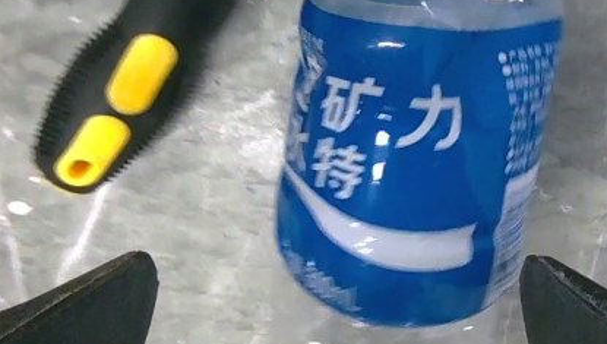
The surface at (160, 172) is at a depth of 21.7cm.
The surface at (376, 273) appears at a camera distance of 13.4cm.
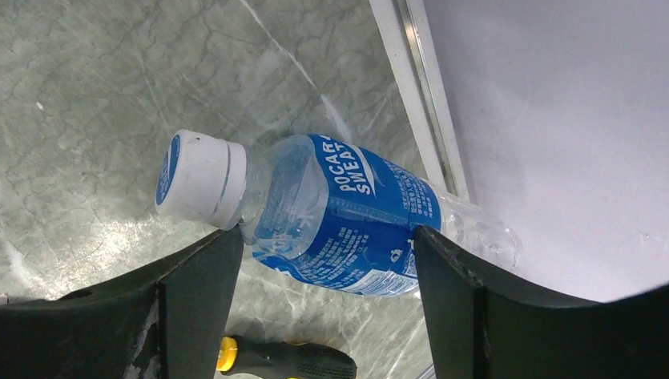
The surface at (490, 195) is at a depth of 27.9cm.
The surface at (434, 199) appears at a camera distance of 15.5cm.
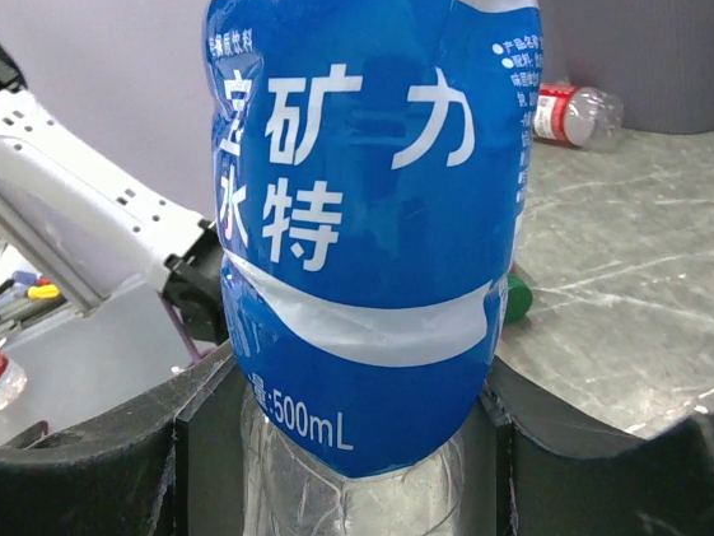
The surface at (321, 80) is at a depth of 7.1cm.
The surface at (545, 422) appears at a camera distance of 8.0cm.
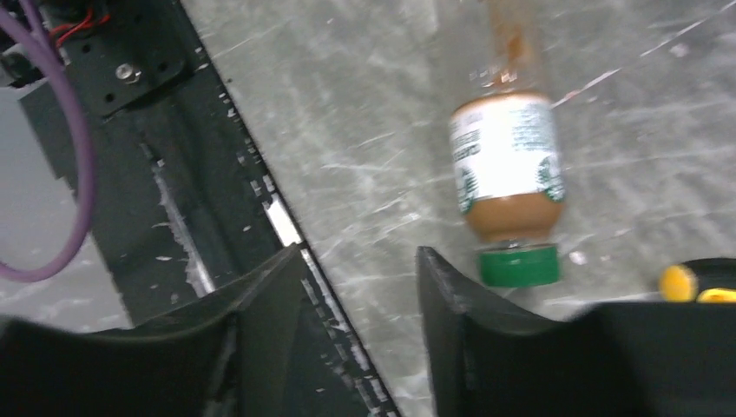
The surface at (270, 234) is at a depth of 23.3cm.
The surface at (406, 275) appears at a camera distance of 22.5cm.
